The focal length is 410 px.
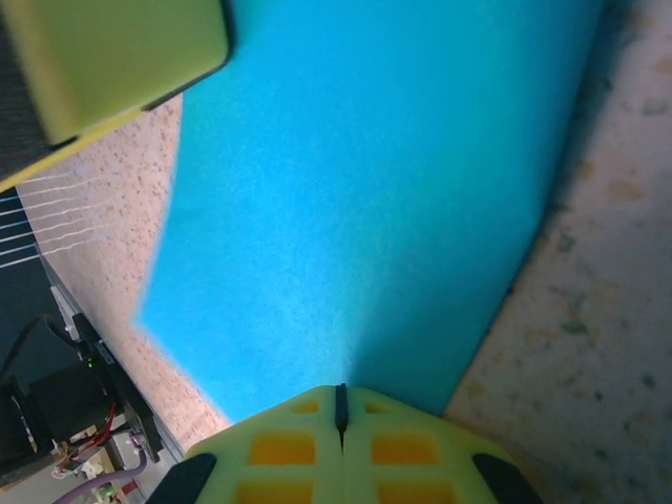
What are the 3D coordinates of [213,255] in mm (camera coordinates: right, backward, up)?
(-39, -129, 0)

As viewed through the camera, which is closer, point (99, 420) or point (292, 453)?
point (292, 453)

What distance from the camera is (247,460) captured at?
0.064 metres

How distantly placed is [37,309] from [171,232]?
0.619m

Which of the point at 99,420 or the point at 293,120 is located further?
the point at 99,420

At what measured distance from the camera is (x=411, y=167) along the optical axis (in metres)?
0.063

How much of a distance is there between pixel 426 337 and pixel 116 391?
398 millimetres

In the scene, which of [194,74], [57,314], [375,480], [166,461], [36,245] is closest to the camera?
[375,480]

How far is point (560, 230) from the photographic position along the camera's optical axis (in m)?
0.051

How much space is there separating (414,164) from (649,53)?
0.030 meters

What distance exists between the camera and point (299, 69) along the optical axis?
0.240ft

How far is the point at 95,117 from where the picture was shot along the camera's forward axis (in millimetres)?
67

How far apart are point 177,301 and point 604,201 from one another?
6.54 inches

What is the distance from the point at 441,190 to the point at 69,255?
413 mm

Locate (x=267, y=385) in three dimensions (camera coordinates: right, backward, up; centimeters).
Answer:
(-2.3, -13.3, -4.2)

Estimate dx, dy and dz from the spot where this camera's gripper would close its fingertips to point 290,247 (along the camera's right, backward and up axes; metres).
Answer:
(-0.012, -0.002, 0.037)

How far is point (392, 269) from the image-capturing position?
0.073 meters

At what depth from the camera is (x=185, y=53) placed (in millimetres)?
76

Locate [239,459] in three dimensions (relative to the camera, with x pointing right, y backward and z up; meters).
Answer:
(-0.015, -0.062, -0.031)

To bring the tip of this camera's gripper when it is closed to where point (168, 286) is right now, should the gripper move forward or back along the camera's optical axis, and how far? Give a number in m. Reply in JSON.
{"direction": "forward", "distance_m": 0.087}

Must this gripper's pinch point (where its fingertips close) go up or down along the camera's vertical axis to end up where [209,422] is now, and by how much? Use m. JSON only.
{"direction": "down", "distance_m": 0.051}

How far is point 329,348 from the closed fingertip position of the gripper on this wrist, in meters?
0.014

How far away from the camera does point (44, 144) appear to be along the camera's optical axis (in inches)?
2.53

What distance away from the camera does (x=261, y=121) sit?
3.41 inches

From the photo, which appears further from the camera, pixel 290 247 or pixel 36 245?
pixel 36 245

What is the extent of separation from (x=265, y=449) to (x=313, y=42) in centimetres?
6.9

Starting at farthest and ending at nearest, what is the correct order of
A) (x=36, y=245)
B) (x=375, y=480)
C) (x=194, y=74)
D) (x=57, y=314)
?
(x=57, y=314) → (x=36, y=245) → (x=194, y=74) → (x=375, y=480)
